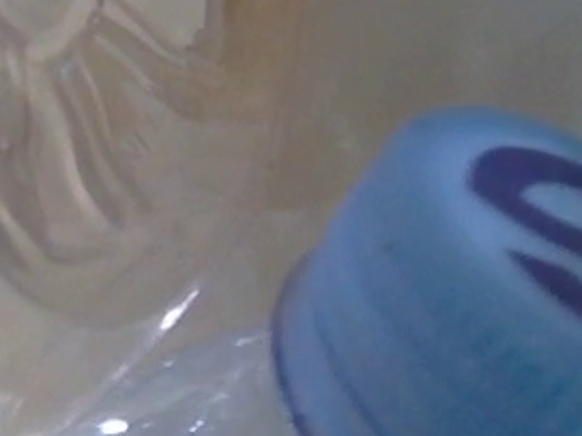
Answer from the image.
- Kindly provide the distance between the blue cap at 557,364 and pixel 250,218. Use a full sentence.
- The straight-line distance between the blue cap at 557,364 and pixel 250,218 is 4.0 centimetres.
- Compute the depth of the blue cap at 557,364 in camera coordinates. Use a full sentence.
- The blue cap at 557,364 sits 6.9 centimetres from the camera.
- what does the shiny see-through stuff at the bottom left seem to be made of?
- clear plastic
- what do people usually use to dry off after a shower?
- a towel
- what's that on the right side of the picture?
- it's a rounded blue object with dark purple markings, maybe a cap or container.
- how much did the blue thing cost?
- can't tell from the photo
